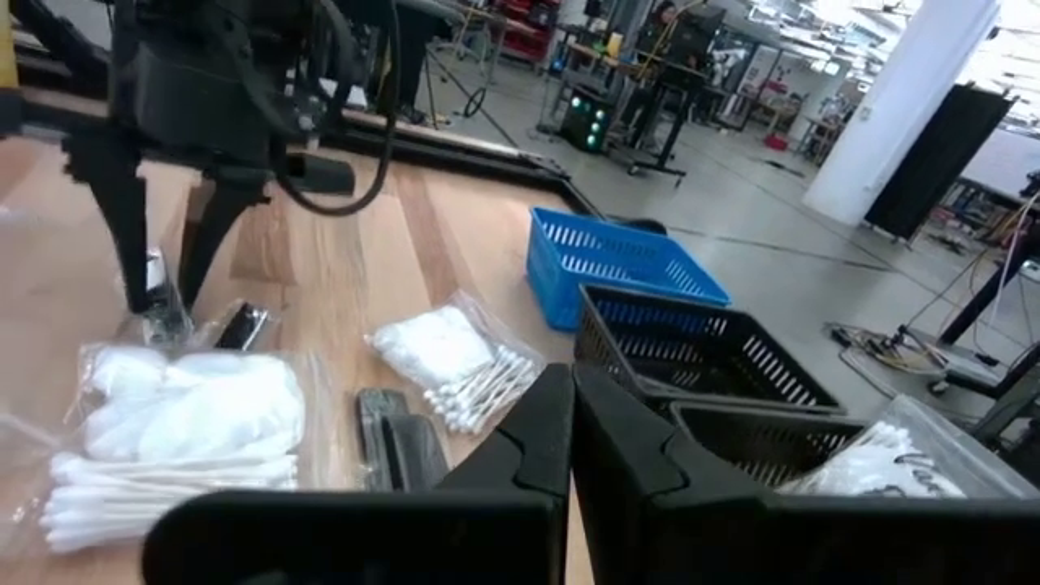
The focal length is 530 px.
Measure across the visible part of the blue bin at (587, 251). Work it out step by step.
Physical size ≈ 16.2 cm
Edge pixels: (527, 264), (726, 305)
Size in the image = √((726 − 527)² + (305 − 264)²) = 203 px
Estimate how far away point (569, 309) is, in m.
0.393
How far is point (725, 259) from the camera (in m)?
3.477
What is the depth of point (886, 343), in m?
3.043
